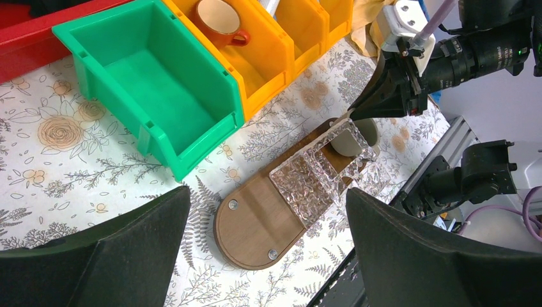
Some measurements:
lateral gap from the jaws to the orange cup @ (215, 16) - left by 7.7 cm
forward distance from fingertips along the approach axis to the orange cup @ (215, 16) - 31.0 cm
